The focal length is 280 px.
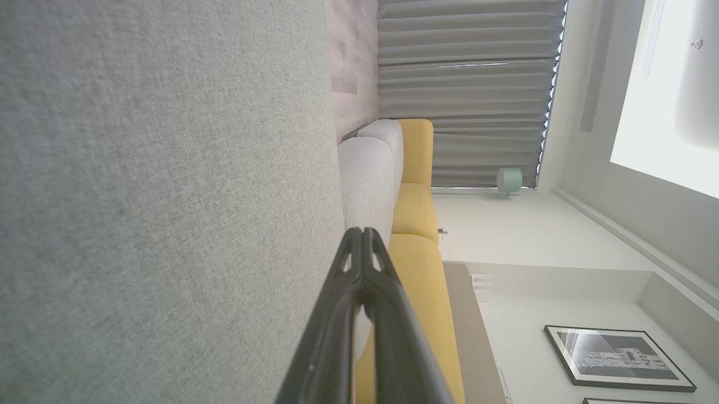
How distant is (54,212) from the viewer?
0.086 meters
